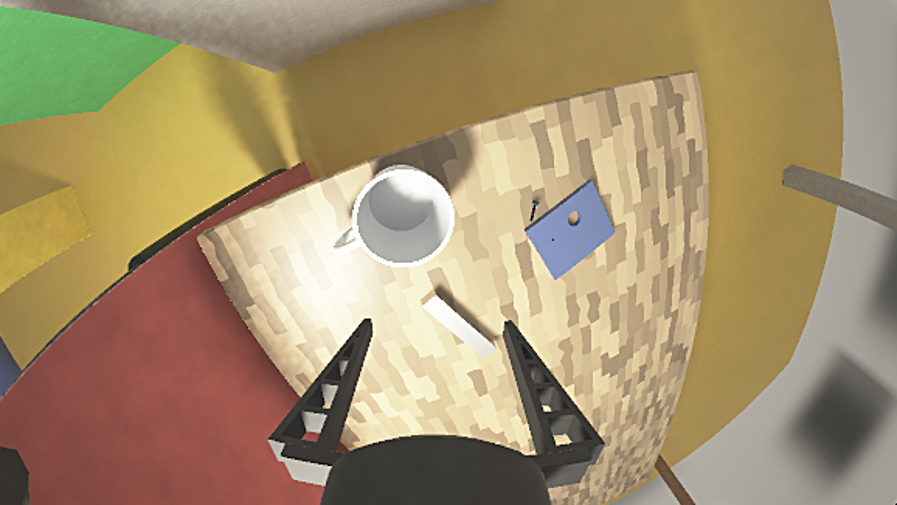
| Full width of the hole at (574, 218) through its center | 2.1 centimeters |
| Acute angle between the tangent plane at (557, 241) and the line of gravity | 90 deg |
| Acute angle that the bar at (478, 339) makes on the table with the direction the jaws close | 48 deg |
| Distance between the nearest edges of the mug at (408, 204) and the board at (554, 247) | 12.2 centimeters |
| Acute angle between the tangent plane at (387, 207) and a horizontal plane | 0 deg |
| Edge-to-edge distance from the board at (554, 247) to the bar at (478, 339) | 13.1 centimeters |
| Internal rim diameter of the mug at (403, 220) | 8.9 centimeters |
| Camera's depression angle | 65 deg |
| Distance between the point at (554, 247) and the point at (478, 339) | 16.9 centimeters |
